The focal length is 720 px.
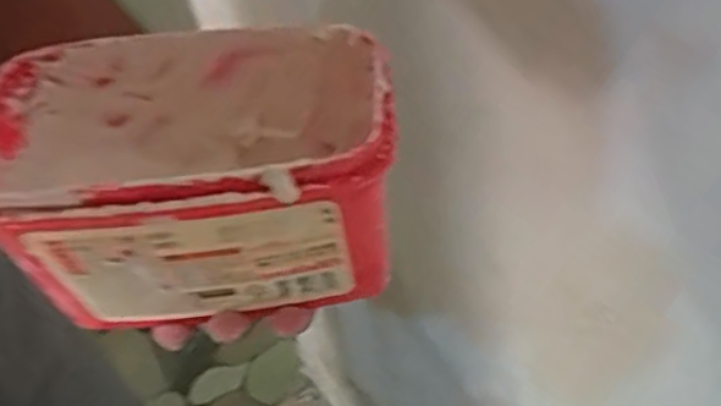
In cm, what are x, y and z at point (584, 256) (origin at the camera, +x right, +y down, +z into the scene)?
(15.1, 3.5, 45.7)

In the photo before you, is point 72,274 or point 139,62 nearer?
point 72,274

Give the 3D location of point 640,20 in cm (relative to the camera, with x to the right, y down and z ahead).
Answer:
(13.2, -8.6, 32.1)

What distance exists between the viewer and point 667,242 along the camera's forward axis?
1.254 feet

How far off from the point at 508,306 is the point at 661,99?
287 millimetres

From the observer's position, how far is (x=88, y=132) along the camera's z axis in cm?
36.1

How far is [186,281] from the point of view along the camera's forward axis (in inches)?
11.95

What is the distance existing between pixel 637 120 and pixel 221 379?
1.08 metres

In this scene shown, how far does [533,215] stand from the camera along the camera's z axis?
488mm

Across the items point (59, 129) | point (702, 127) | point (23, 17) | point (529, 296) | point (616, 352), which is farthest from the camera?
point (529, 296)

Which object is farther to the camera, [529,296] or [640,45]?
[529,296]

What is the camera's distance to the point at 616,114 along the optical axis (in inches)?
14.62

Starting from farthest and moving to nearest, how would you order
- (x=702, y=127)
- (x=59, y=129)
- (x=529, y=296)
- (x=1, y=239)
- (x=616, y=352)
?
(x=529, y=296), (x=616, y=352), (x=59, y=129), (x=702, y=127), (x=1, y=239)

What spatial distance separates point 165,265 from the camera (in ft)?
0.97

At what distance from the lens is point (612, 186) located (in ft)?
1.32

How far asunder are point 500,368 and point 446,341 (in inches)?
3.31

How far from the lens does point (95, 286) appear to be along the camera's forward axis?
1.014 feet

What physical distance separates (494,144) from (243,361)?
953mm

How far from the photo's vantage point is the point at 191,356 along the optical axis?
1.25 metres

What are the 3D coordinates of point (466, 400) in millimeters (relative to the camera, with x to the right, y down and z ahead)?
(116, 211, 748)

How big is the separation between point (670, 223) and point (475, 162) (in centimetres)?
17.9

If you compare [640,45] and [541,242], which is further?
[541,242]

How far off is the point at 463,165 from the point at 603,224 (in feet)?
0.48
